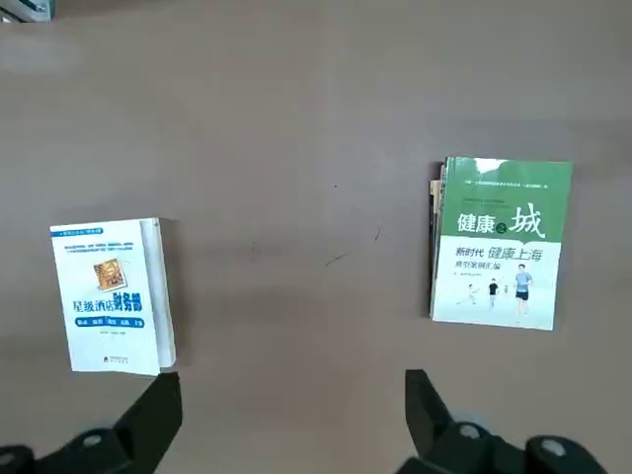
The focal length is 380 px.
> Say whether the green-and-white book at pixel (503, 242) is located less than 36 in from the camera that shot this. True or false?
true
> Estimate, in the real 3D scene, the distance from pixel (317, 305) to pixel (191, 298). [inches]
8.1
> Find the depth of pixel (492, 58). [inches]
22.0
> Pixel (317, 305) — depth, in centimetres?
60.9
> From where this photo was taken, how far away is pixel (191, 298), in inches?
24.3
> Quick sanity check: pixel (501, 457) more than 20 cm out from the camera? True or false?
false
